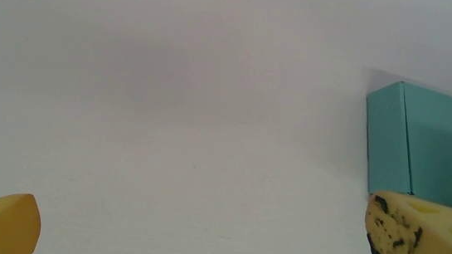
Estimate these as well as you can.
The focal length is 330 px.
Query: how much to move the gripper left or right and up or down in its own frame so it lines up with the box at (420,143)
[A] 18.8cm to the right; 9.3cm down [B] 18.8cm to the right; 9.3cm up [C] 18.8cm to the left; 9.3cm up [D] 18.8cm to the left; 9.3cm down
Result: [A] 18.8cm to the right; 9.3cm down
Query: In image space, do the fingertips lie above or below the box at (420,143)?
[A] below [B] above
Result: [A] below
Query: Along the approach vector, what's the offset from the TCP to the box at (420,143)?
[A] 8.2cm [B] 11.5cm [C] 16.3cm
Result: [C] 16.3cm
